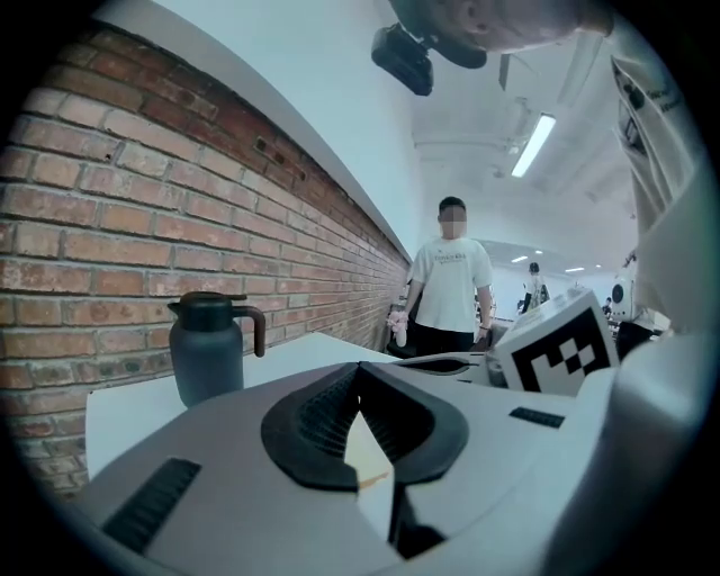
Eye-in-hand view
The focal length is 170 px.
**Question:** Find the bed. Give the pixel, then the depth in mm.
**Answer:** I can't spot any bed.

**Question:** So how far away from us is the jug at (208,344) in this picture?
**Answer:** 200mm

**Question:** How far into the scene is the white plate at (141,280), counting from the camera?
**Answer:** This photo doesn't show any white plate.

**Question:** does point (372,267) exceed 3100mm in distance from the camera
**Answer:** No

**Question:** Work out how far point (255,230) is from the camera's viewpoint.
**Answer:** 414mm

